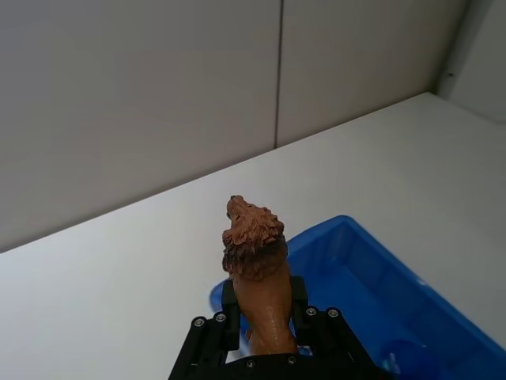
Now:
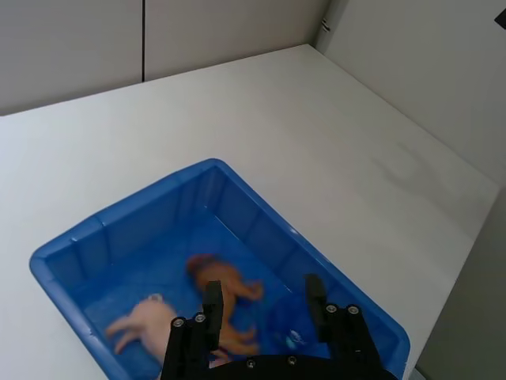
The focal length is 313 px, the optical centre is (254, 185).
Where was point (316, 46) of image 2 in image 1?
[438, 92]
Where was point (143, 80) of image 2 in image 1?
[275, 146]
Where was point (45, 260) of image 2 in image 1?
[221, 296]
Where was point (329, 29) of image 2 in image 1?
[452, 74]
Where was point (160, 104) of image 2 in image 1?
[291, 168]
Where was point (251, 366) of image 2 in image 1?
on the gripper
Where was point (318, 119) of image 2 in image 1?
[445, 169]
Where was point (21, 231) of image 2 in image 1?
[197, 273]
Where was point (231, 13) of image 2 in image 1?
[348, 81]
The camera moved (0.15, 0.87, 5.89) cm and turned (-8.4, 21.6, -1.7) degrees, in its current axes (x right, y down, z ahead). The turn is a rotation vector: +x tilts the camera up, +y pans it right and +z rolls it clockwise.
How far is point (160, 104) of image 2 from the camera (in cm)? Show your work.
Match in image 1: (291, 168)
Lens distortion: small
Corrected for the turn = (291, 168) rotated by (8.4, -21.6, 1.7) degrees = (172, 119)
Parallax in y = 119 − 104 = 15 px
Pixels from centre = 119 − 185 = -66 px
Depth = (focal length × move down − pixels from centre × move ahead) / parallax = (313 × 0.87 − (-66) × 5.89) / 15 = (272.31 − (-388.74)) / 15 = 661.05 / 15 = 44.1 cm
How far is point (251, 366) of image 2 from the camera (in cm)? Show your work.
Match in image 1: it moves with the camera, so can't triangulate
Estimated depth ≈ 12.3 cm
